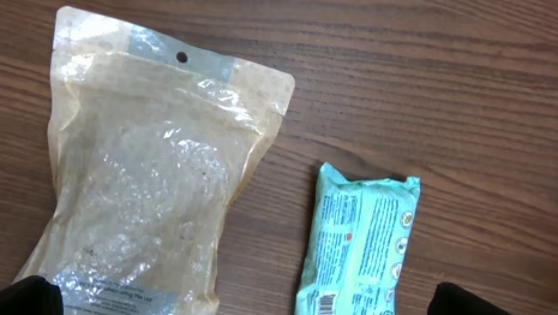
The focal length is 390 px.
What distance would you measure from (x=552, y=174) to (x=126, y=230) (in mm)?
345

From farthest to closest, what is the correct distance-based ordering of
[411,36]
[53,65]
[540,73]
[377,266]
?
1. [540,73]
2. [411,36]
3. [377,266]
4. [53,65]

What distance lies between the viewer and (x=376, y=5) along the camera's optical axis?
0.304 meters

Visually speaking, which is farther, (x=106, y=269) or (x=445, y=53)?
(x=445, y=53)

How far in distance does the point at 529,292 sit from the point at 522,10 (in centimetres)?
23.5

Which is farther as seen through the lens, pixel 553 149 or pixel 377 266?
pixel 553 149

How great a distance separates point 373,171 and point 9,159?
0.266 metres

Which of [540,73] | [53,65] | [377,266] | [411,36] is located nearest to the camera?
[53,65]

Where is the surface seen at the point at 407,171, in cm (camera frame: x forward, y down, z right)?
(31.8, 1.1, 10.0)

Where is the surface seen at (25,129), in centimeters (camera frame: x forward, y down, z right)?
(25.1, -1.9, -17.4)

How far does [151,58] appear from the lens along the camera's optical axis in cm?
24.8

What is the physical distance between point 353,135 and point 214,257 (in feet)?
0.456

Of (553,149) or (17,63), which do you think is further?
(553,149)

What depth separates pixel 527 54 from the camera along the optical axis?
1.102 ft

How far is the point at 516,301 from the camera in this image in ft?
1.147

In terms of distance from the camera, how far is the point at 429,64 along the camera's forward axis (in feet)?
1.039

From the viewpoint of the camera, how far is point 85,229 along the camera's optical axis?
0.751 feet

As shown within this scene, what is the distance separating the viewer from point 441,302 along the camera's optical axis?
0.310ft

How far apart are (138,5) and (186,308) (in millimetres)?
209

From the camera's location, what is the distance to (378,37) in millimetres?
306

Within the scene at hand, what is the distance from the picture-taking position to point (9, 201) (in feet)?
0.823

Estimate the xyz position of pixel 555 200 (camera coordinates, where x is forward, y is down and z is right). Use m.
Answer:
(0.351, 0.036, 0.232)

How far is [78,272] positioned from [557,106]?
38.9 centimetres
